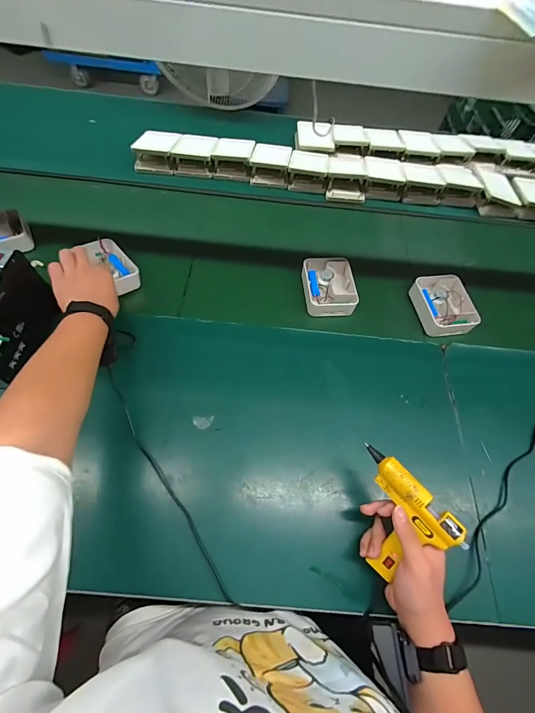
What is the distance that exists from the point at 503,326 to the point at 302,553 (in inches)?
34.13

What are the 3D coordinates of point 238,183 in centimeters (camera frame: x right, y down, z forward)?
(-7.6, -46.2, 85.5)

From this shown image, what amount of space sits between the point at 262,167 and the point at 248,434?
682 mm

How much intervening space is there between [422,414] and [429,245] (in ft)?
1.508

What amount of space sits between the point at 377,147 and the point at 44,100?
1.017 metres

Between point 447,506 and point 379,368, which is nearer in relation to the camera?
point 447,506

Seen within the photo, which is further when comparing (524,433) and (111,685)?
(524,433)

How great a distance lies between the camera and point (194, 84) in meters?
1.063

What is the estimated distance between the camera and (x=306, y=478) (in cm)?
50.5

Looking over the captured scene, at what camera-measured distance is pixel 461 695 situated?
0.345 meters

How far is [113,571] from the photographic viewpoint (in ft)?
1.514

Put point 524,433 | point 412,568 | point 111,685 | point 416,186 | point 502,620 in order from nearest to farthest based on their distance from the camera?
point 111,685 → point 412,568 → point 502,620 → point 524,433 → point 416,186

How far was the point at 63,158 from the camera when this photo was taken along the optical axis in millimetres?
1076

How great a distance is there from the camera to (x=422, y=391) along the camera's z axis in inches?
23.15

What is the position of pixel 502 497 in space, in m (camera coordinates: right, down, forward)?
(0.374, 0.225, 0.511)

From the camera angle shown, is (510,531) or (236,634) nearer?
(236,634)

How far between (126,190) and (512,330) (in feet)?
3.687

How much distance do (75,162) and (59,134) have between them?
8.1 centimetres

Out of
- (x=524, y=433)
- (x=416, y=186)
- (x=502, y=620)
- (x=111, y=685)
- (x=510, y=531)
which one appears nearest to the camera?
(x=111, y=685)

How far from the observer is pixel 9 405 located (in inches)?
13.12

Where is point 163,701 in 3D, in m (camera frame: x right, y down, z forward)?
(-0.067, 0.222, 0.207)

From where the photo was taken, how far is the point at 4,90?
0.935m

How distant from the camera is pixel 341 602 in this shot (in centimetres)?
43.0
